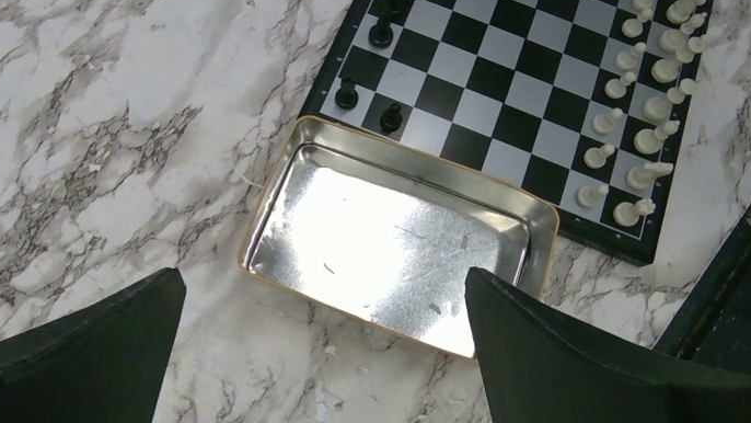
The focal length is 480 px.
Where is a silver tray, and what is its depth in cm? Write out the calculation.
Location: (371, 231)
Edge pixels: (265, 188), (540, 291)
Apparent size = √((540 - 265)² + (291 - 188)²) = 294 px
Actual size ≈ 20.3 cm
Distance from the camera = focal length × actual size / apparent size = 480 × 20.3 / 294 = 33.1 cm
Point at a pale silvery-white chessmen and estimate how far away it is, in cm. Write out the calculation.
Location: (630, 212)
Edge pixels: (613, 217), (655, 209)
Apparent size = √((655 - 613)² + (217 - 209)²) = 43 px
Actual size ≈ 2.9 cm
Distance from the camera = focal length × actual size / apparent size = 480 × 2.9 / 43 = 32.4 cm
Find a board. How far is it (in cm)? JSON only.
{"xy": [494, 69], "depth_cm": 37.6}
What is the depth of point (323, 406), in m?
0.32
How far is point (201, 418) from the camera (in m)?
0.32
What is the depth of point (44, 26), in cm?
38.3
